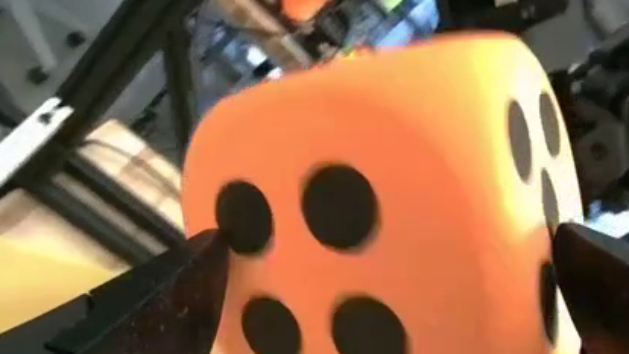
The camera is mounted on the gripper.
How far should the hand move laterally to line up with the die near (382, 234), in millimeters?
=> Left 5 millimetres.
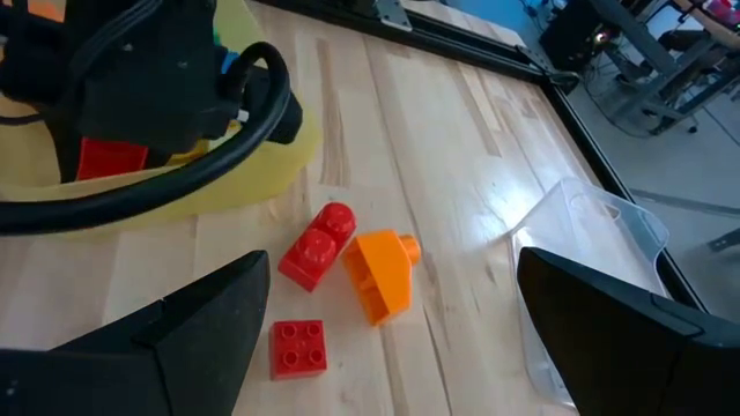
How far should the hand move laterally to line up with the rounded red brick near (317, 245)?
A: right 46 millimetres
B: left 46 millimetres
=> B
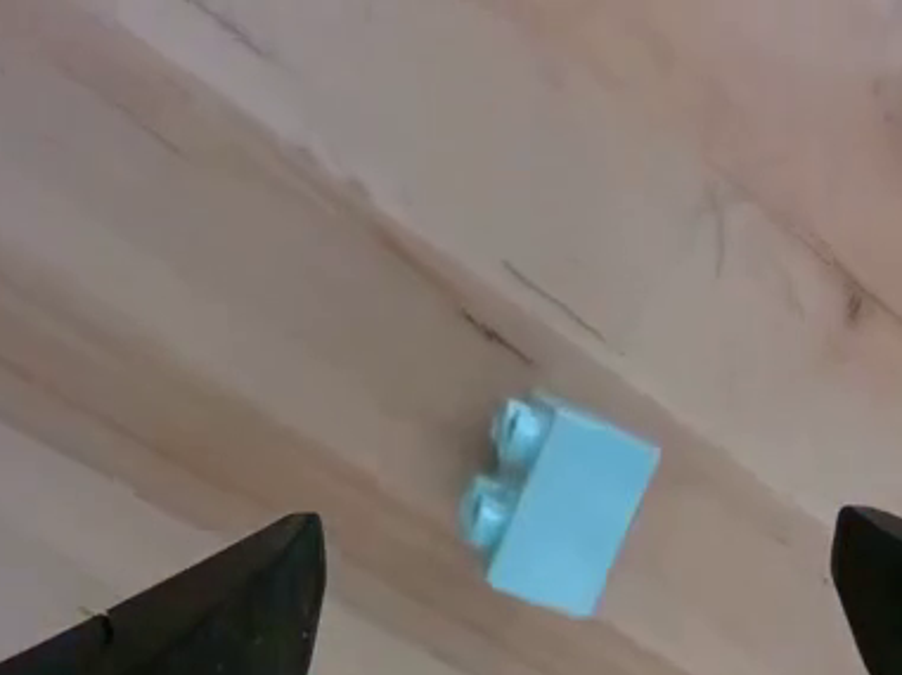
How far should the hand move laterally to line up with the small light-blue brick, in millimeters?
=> Left 4 millimetres.
